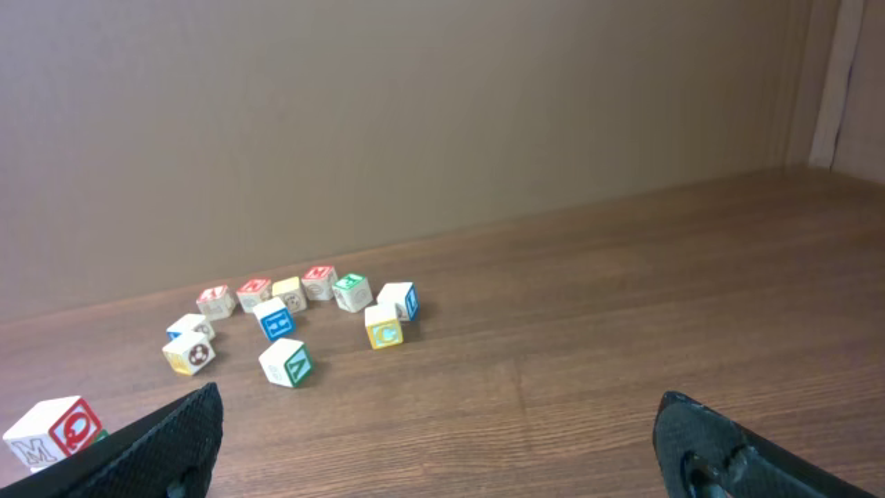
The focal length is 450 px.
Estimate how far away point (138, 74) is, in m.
0.527
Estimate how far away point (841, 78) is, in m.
0.560
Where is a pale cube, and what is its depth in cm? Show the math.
Pixel: (351, 288)
Endpoints: (348, 276), (358, 310)
Span in pixels = sqrt((358 - 348)**2 + (310 - 276)**2) = 35 px
True span ~ 3.9 cm
Depth = focal length * true span / span in pixels = 450 * 3.9 / 35 = 50.1 cm
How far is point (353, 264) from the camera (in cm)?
60.2
